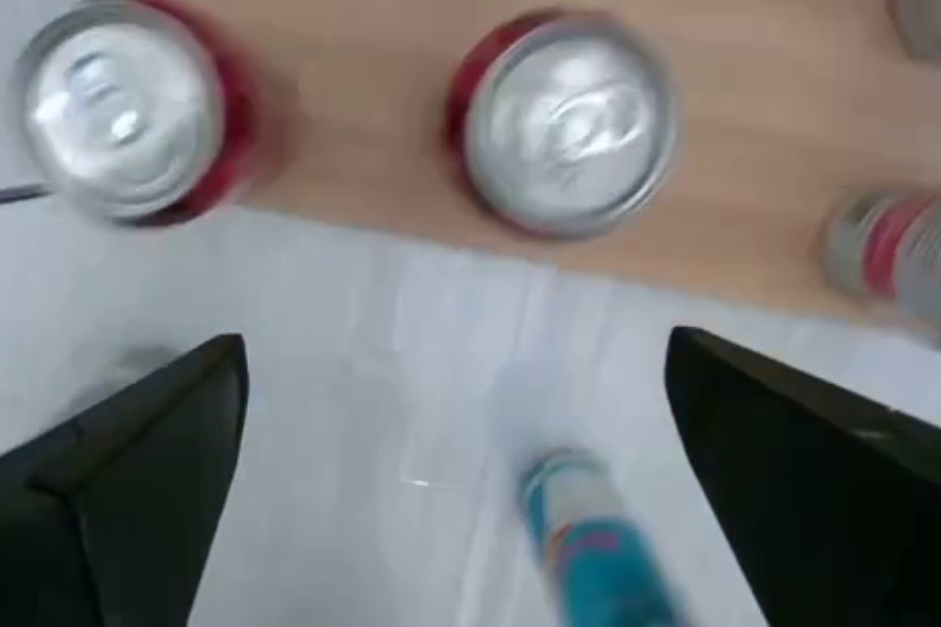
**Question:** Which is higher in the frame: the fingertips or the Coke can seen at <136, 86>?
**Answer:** In the frame, the Coke can seen at <136, 86> appears higher than the fingertips.

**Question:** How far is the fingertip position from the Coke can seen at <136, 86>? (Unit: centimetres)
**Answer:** 11.7 cm, roughly.

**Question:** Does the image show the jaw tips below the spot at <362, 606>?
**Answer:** No.

